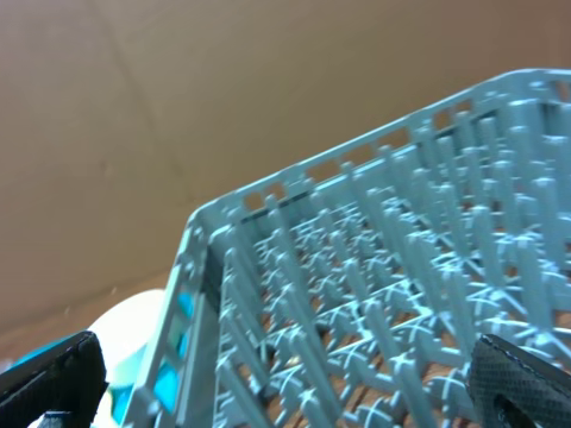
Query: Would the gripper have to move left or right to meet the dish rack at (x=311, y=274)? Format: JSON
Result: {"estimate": "right"}
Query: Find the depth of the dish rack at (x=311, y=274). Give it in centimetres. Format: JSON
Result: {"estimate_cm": 46.0}
